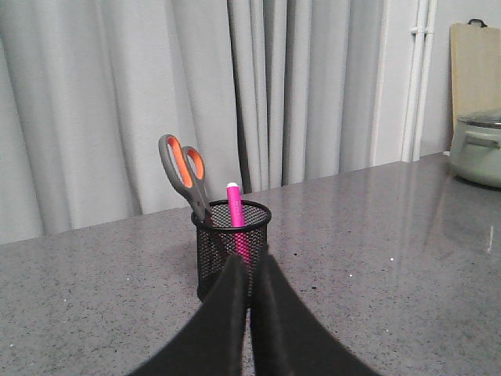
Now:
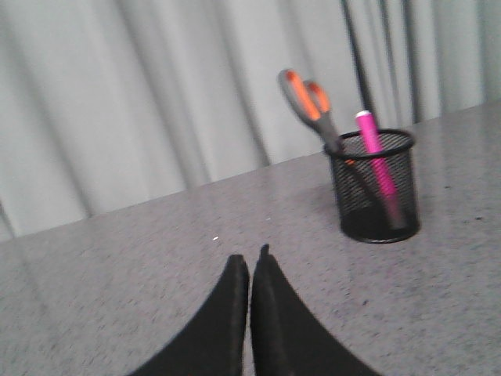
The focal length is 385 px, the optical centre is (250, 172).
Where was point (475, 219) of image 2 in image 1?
[311, 289]
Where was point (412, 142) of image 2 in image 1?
[268, 219]
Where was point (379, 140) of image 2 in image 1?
[242, 211]
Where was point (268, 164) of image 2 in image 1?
[139, 213]
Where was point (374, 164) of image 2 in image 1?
[234, 237]
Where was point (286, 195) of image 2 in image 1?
[151, 251]
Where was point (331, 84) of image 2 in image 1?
[210, 142]
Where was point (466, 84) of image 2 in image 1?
[325, 156]
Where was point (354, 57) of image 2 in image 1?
[233, 120]
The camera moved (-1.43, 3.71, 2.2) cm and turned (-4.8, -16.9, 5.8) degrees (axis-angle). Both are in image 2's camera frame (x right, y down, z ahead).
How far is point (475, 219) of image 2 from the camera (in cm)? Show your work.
Same point in image 1: (311, 289)
Lens distortion: small
With the camera's turn undone = (311, 289) rotated by (4.8, 16.9, -5.8) degrees = (445, 251)
Parallax in y = 251 - 219 = 32 px
Pixels from centre = 251 - 172 = 79 px
Depth = (focal length × move down - pixels from centre × move ahead) / parallax = (385 × 3.71 - 79 × 2.2) / 32 = (1428.35 - 173.8) / 32 = 1254.55 / 32 = 39.2 cm
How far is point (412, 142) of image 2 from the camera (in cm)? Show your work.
Same point in image 1: (268, 219)
Lens distortion: small
With the camera's turn undone = (268, 219) rotated by (4.8, 16.9, -5.8) degrees = (390, 180)
Parallax in y = 180 - 142 = 38 px
Pixels from centre = 180 - 172 = 8 px
Depth = (focal length × move down - pixels from centre × move ahead) / parallax = (385 × 3.71 - 8 × 2.2) / 38 = (1428.35 - 17.6) / 38 = 1410.75 / 38 = 37.1 cm
